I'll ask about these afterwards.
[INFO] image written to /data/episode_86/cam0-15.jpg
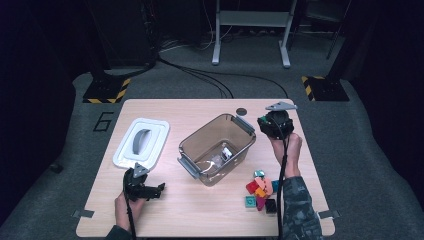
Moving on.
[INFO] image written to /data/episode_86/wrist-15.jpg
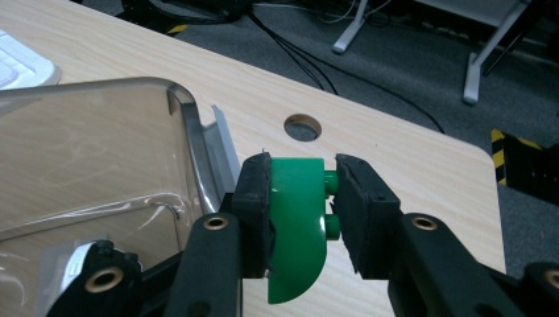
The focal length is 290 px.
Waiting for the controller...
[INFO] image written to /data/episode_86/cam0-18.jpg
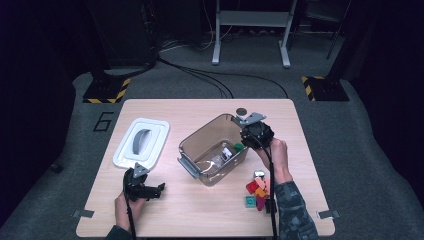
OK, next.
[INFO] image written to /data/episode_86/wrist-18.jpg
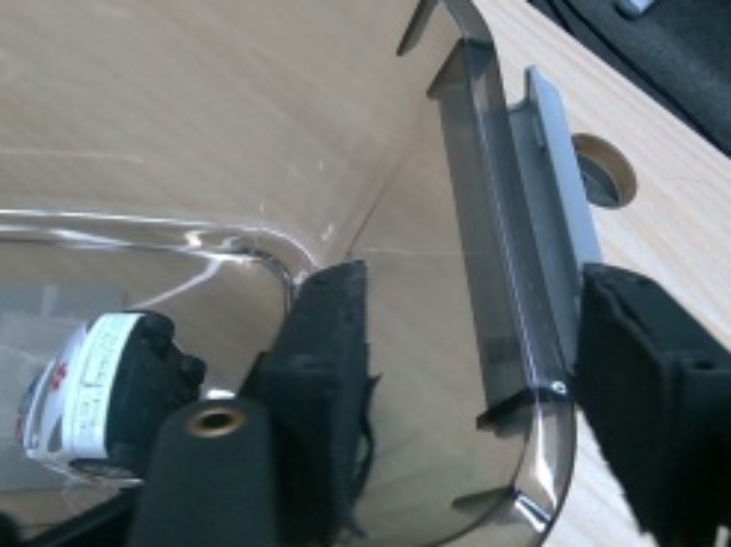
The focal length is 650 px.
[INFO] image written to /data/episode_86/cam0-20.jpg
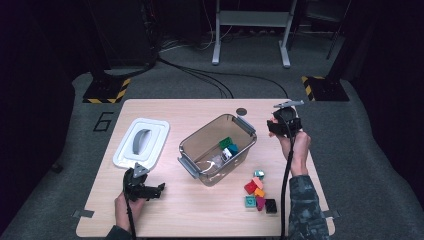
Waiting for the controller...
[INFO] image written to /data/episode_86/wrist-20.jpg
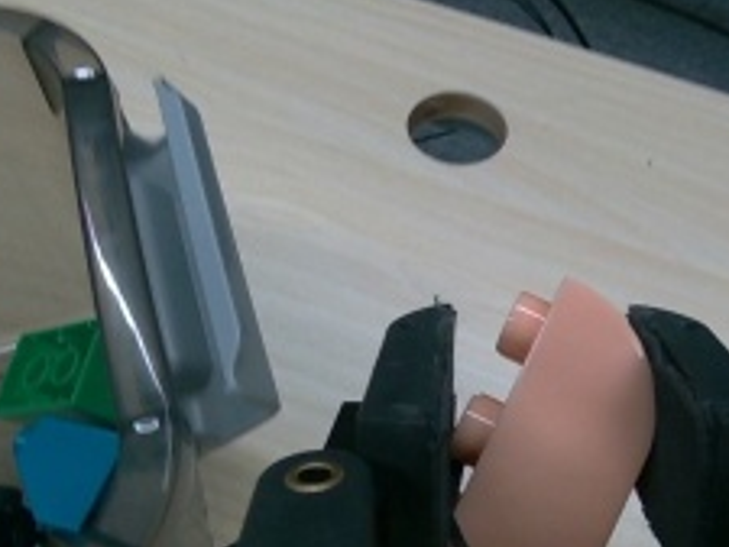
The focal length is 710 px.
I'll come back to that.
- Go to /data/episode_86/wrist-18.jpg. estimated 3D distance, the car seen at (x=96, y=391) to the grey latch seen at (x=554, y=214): 12 centimeters
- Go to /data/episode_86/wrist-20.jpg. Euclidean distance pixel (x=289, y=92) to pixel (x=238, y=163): 5 centimeters
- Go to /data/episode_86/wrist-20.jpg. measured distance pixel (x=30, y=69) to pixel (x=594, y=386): 17 centimeters
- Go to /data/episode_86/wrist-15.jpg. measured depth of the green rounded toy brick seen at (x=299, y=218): 9 centimeters
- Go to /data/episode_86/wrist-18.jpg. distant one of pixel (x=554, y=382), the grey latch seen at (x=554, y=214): the grey latch seen at (x=554, y=214)
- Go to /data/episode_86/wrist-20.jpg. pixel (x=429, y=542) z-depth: 7 centimeters
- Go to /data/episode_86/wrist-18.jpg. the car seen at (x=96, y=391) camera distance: 16 centimeters
